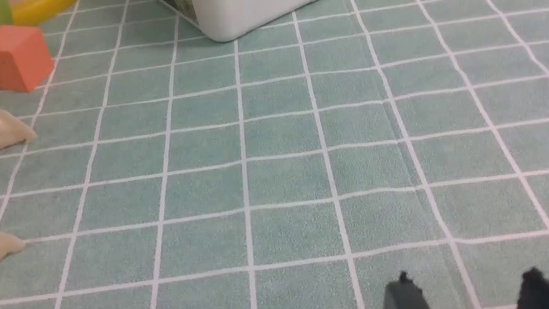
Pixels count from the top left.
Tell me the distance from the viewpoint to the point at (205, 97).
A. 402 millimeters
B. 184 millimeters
A. 402 millimeters
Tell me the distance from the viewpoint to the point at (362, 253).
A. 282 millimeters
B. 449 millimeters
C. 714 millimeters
A. 282 millimeters
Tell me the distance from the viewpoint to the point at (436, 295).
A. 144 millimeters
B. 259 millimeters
B. 259 millimeters
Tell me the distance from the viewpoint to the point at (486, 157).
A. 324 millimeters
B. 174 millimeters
A. 324 millimeters
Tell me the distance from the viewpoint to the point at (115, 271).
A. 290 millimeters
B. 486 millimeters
A. 290 millimeters
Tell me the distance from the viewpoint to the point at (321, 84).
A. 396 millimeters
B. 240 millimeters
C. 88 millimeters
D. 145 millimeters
A. 396 millimeters
